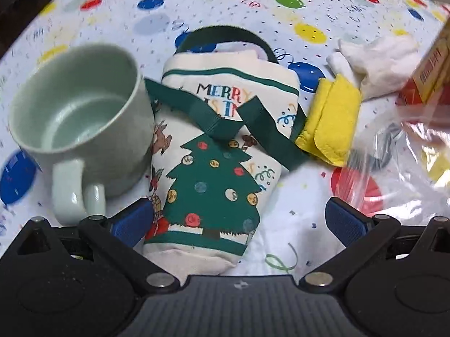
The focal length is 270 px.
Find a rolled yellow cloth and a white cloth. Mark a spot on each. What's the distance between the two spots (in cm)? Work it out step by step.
Rolled yellow cloth: pixel (329, 119), depth ≈ 18.8 cm
White cloth: pixel (376, 65), depth ≈ 23.2 cm
Gap in the image plane ≈ 8.8 cm
Depth gap = 23.2 - 18.8 = 4.4 cm
Total distance = √(gap in the image plane² + depth gap²) = √(8.8² + 4.4²) = 9.8 cm
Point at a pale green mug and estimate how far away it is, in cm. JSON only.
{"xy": [80, 119], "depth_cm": 16.6}
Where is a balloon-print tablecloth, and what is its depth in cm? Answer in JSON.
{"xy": [279, 15], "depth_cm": 32.4}
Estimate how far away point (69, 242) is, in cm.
7.5
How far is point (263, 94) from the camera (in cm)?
19.1
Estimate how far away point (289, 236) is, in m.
0.158
